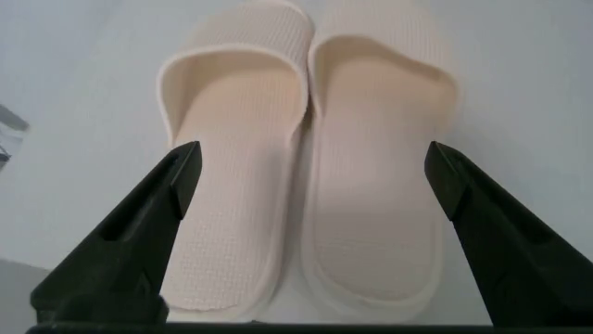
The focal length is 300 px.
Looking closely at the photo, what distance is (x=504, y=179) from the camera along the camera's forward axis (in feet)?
0.65

